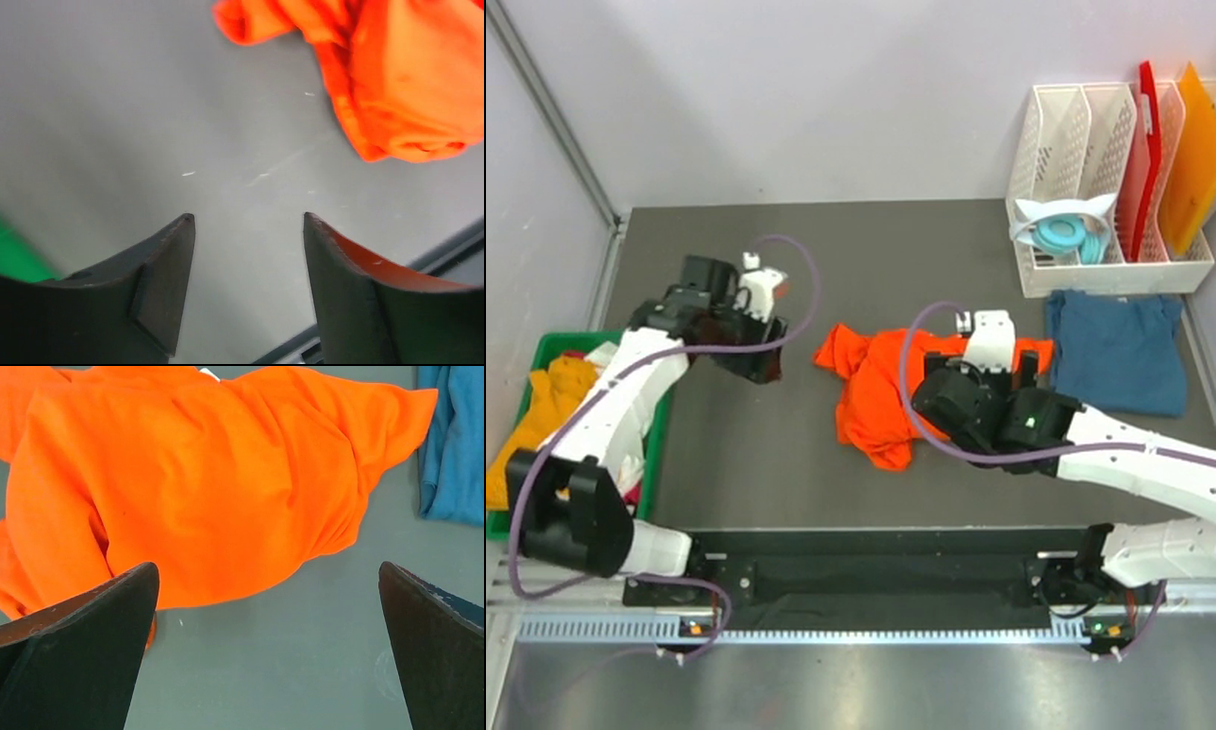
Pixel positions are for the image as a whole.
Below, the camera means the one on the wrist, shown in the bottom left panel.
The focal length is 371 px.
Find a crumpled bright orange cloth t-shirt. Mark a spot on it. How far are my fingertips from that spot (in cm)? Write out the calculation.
Where the fingertips would meet: at (267, 569), depth ≈ 14.9 cm
Crumpled bright orange cloth t-shirt: at (193, 478), depth ≈ 28.1 cm
Forward = object depth − fingertip depth = 28.1 − 14.9 = 13.2 cm
Right of the fingertips ≈ -6.0 cm
Down from the fingertips ≈ -5.1 cm
Straight-line distance = √(forward² + right² + down²) = √(13.2² + (-6.0)² + (-5.1)²) = 15.4 cm
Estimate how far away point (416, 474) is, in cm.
35.8
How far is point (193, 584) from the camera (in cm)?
27.4
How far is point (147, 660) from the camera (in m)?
0.31
